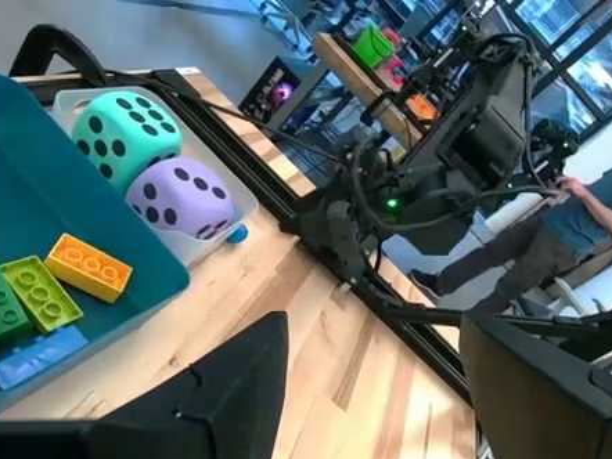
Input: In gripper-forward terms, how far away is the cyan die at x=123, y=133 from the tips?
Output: ~359 mm
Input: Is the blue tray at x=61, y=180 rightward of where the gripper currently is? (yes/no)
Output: No
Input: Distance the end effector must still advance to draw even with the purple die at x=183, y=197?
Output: ~335 mm
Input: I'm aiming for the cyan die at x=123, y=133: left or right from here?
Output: Left
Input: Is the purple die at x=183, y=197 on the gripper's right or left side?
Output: Left
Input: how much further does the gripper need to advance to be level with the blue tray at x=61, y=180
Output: ~315 mm
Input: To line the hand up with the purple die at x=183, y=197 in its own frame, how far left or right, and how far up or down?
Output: Left: 166 mm, down: 43 mm
